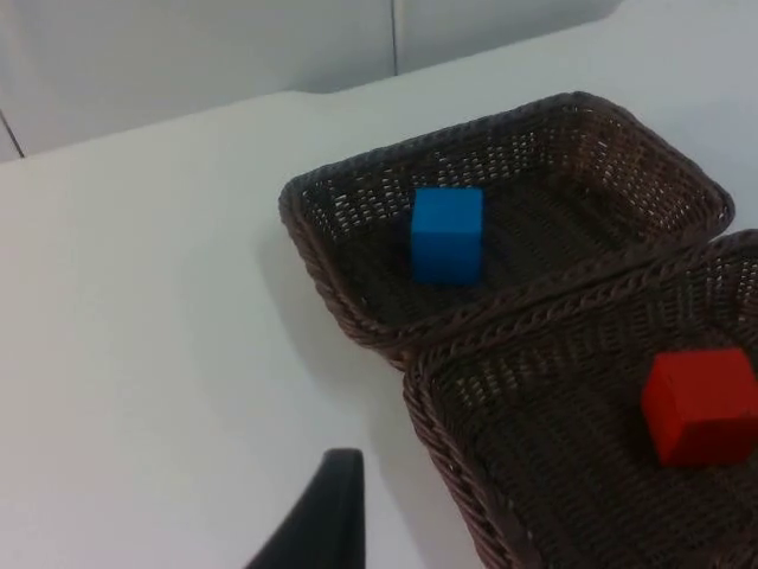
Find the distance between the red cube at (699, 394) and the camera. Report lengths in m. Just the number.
0.408
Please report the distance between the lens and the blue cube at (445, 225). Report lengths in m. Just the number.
0.506
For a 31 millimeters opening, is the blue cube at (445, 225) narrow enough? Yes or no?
No
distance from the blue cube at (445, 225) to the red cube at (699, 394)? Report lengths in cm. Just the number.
19.4
